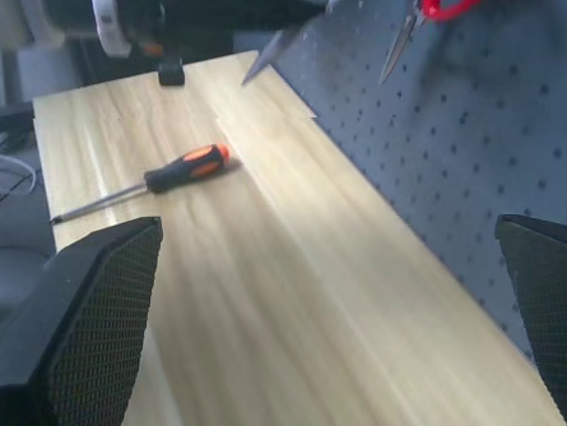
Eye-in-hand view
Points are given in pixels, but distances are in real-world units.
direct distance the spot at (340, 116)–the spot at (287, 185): 9 cm
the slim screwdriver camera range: 47 cm
